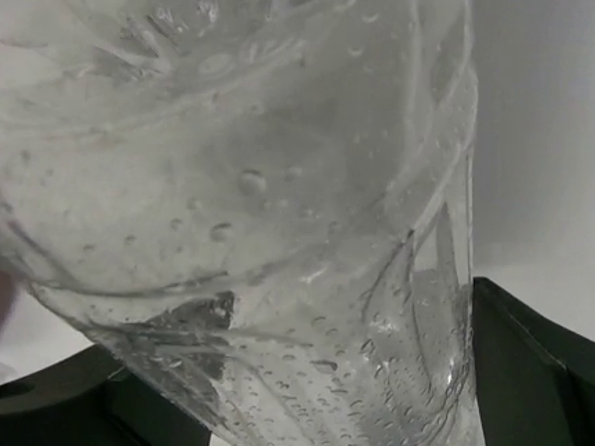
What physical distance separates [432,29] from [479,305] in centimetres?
6.4

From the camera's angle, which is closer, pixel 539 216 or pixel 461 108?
pixel 461 108

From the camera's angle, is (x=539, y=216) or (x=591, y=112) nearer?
(x=591, y=112)

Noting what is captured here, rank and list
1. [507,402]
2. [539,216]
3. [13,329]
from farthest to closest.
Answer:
1. [13,329]
2. [539,216]
3. [507,402]

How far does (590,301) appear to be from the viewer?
174 mm

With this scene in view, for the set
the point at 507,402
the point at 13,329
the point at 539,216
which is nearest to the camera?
the point at 507,402

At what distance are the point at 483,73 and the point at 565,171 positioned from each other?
1.48 inches

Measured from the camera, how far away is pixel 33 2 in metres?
0.12

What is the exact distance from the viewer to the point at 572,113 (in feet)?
0.37

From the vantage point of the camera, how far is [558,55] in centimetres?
10.3

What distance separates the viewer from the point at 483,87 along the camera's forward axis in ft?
0.37

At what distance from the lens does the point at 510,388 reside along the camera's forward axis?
102 mm

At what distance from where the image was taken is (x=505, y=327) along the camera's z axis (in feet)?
0.34

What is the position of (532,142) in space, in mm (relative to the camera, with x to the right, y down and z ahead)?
(56, -19, 123)

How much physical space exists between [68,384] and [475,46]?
93mm

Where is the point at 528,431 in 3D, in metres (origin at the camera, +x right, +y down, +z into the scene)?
(0.040, 0.037, 0.092)

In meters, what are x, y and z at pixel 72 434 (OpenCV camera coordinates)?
(-0.026, 0.025, 0.068)

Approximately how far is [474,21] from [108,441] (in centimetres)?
9.4

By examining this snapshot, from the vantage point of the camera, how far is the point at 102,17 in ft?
0.39

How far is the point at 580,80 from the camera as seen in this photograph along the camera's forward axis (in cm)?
10.6

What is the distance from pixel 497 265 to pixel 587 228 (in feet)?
0.10

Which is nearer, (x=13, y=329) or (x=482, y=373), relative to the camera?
(x=482, y=373)
